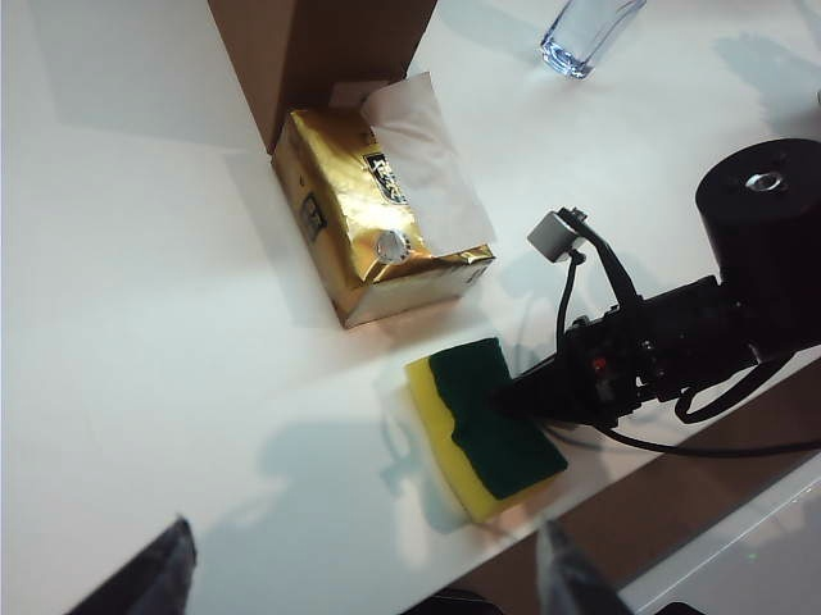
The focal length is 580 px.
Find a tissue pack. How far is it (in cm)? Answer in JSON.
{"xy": [377, 268], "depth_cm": 34.5}
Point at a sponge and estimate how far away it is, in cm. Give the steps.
Location: (494, 458)
Opposite edges: (440, 353), (523, 500)
Size in pixels = sqrt((523 - 440)^2 + (500 - 353)^2) = 169 px
Real size ≈ 10.3 cm
Depth = focal length * real size / size in pixels = 580 * 10.3 / 169 = 35.3 cm
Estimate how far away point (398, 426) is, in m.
0.366
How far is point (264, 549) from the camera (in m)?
0.308
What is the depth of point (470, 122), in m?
0.519
